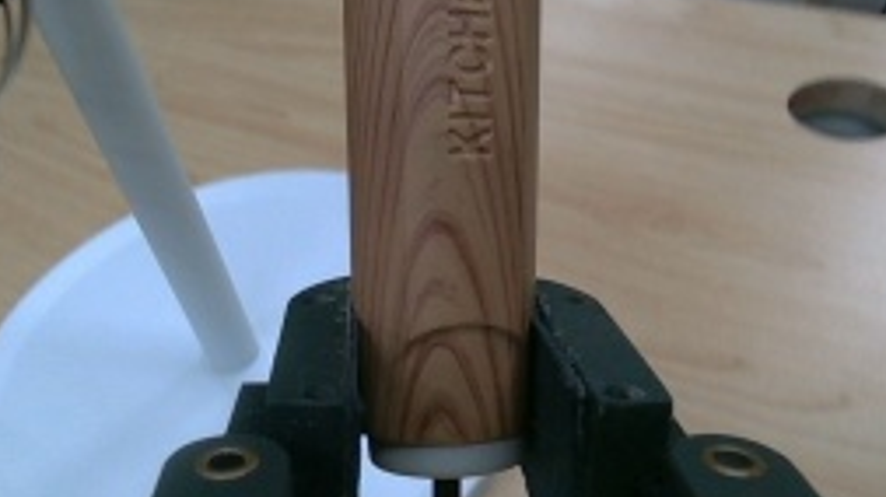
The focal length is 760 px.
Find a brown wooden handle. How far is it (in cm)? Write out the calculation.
Position in the image: (443, 166)
Edges: (351, 190), (534, 190)
Apparent size = 534 - 351 = 183 px
Physical size ~ 2.2 cm
Distance = focal length * physical size / apparent size = 760 * 2.2 / 183 = 9.1 cm
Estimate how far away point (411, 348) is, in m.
0.094
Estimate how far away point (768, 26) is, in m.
0.392
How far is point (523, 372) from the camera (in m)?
0.096
